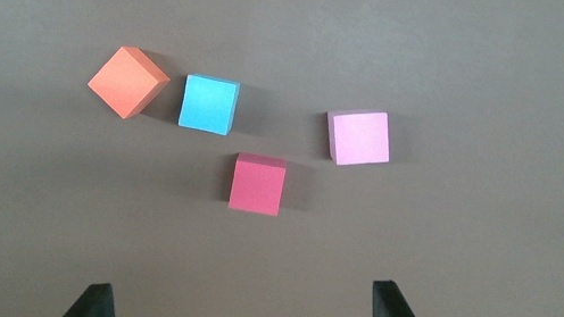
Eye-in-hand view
Reading the scene right to left like a line of text, which comes first, the orange block @ (130, 80) or the pink block @ (259, 176)?
[a] the pink block
[b] the orange block
-> [a] the pink block
From the viewpoint of someone looking back toward the camera, is the orange block @ (130, 80) right of the pink block @ (259, 176)?
[a] yes
[b] no
-> [a] yes
If someone said the camera shows the sky-blue block @ (210, 98) on the gripper's right, would you agree or disagree?
[a] agree
[b] disagree
-> [b] disagree
